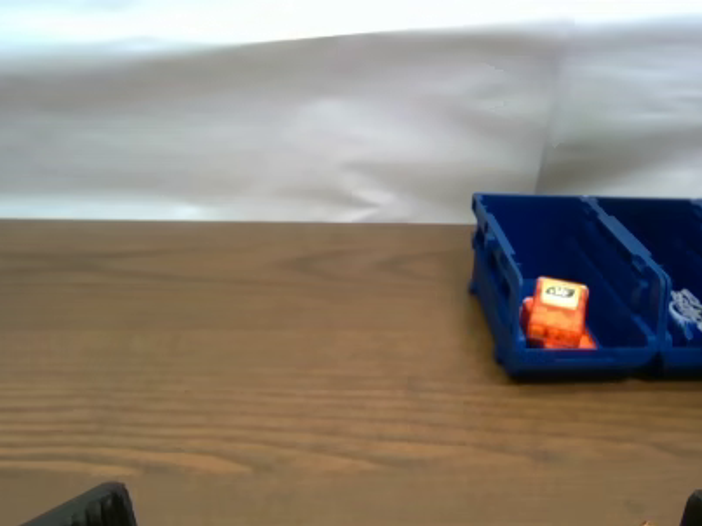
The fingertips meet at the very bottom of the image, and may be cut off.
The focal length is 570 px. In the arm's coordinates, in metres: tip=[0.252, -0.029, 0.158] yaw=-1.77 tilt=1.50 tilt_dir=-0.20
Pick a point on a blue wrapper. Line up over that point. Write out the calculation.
Blue wrapper: at (695, 330)
Spot straight below the gripper: below the image
Offset right in the image ≈ 0.205 m
Offset up in the image ≈ 0.291 m
Image right, in the arm's axes = (cos(yaw), sin(yaw)) = (cos(-1.77), sin(-1.77)) = (-0.198, -0.980)
Image up, in the arm's axes = (-sin(yaw), cos(yaw)) = (0.980, -0.198)
Move = offset right · image right + offset up · image up = 0.205 · (-0.198, -0.980) + 0.291 · (0.980, -0.198) = (0.245, -0.259) m
Target = tip + move = (0.252, -0.029) + (0.245, -0.259) = (0.497, -0.288) m
Distance to move = √(0.245² + (-0.259)²) = 0.357 m
Lined up to begin with (within 0.02 m)? 0.357 ≥ 0.02, so no
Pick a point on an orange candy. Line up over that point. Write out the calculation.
Orange candy: at (553, 312)
Spot straight below the gripper: below the image
Offset right in the image ≈ 0.097 m
Offset up in the image ≈ 0.278 m
Image right, in the arm's axes = (cos(yaw), sin(yaw)) = (cos(-1.77), sin(-1.77)) = (-0.198, -0.980)
Image up, in the arm's axes = (-sin(yaw), cos(yaw)) = (0.980, -0.198)
Move = offset right · image right + offset up · image up = 0.097 · (-0.198, -0.980) + 0.278 · (0.980, -0.198) = (0.253, -0.150) m
Target = tip + move = (0.252, -0.029) + (0.253, -0.150) = (0.505, -0.179) m
Distance to move = √(0.253² + (-0.150)²) = 0.294 m
Lined up to begin with (within 0.02 m)? 0.294 ≥ 0.02, so no
